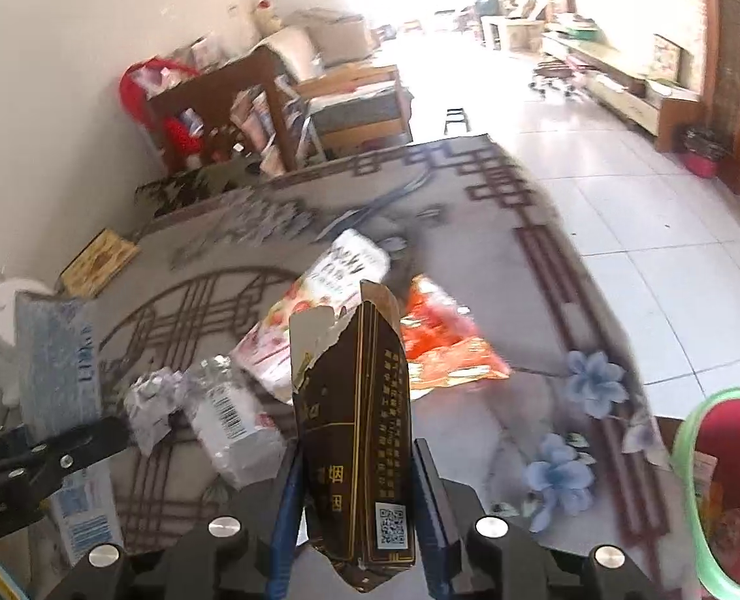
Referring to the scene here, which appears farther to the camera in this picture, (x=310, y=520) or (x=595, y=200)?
(x=595, y=200)

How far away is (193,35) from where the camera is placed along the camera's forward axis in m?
1.44

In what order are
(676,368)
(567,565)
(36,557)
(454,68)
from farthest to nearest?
1. (454,68)
2. (676,368)
3. (36,557)
4. (567,565)

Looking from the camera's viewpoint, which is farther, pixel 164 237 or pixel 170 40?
pixel 170 40

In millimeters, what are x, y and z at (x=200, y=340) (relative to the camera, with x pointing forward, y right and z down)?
(433, -195, 43)

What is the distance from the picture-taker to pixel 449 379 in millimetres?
299

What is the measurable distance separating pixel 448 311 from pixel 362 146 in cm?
207.0

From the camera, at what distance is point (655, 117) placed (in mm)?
1791

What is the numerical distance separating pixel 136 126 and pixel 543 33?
3.61 meters

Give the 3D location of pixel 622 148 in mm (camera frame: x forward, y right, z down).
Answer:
(1953, 1514, -968)

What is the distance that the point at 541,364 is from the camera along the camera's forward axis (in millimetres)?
316

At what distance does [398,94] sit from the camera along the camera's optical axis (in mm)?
1911

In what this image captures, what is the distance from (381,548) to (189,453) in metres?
0.31

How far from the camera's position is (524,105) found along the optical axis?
2.56m

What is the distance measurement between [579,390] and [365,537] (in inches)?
10.49

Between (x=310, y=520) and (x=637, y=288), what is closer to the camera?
(x=310, y=520)

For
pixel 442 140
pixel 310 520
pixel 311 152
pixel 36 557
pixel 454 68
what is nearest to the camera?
pixel 310 520

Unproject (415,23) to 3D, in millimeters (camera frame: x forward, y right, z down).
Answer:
(4722, 672, -4005)

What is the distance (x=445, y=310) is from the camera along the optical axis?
341mm

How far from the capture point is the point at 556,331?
0.34m

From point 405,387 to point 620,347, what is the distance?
288 millimetres

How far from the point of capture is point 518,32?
3448mm

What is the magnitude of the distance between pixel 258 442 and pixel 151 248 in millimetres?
509
